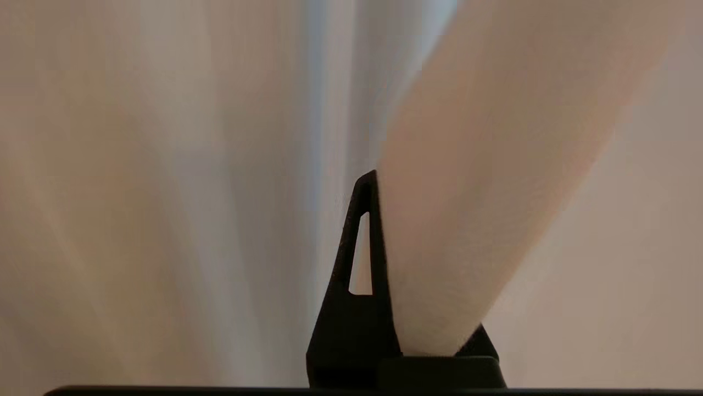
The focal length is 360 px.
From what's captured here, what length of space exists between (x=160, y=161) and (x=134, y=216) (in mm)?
53

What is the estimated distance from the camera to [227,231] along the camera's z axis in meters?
0.26

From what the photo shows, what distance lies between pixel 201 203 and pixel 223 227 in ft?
0.08

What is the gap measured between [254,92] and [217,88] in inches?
0.80

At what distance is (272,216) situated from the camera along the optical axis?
0.25 meters

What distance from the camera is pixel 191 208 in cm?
24.7

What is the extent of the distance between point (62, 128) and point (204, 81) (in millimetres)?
97

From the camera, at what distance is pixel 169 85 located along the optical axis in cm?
20.0

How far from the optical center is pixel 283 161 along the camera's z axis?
0.23 m

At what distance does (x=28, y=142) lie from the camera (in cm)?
22.0

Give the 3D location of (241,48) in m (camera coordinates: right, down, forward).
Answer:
(-0.060, -0.083, 0.191)

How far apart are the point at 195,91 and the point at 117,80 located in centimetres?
4.3

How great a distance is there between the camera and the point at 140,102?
0.674 ft

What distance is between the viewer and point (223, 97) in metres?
0.20

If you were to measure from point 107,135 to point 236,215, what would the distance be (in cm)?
9.1

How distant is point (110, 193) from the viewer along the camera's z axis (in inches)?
9.49

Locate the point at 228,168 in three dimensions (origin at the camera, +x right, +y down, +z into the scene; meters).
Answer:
(-0.080, -0.023, 0.230)

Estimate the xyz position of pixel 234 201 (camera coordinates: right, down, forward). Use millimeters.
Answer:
(-81, -1, 243)
